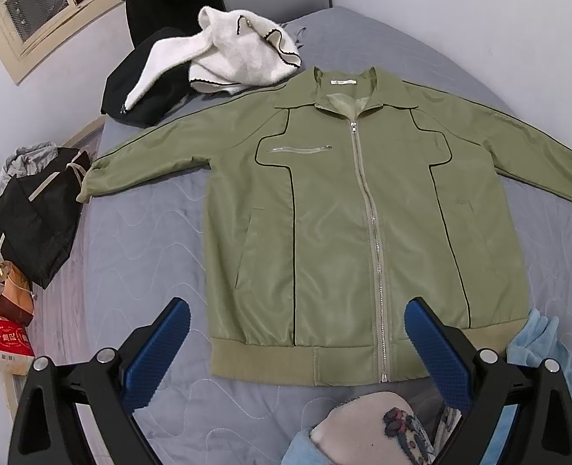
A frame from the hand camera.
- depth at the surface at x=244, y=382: 30.6 cm
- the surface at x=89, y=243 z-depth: 44.9 cm
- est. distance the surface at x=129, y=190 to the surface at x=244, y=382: 44.2 cm
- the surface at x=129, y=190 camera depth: 49.5 cm
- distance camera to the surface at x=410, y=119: 47.4 cm
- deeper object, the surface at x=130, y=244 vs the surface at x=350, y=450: the surface at x=130, y=244
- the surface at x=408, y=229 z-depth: 35.7 cm
